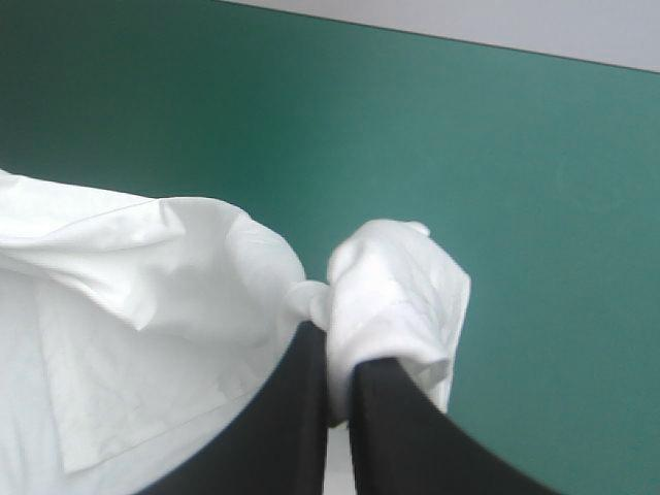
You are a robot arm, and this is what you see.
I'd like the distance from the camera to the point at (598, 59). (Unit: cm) ~50.1 centimeters
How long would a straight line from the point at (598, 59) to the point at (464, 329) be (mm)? ~303 millimeters
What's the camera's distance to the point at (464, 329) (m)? ~0.411 meters
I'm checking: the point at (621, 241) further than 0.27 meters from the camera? Yes
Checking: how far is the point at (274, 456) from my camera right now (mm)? ~68 millimeters
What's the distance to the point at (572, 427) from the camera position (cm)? ~38.0 centimeters
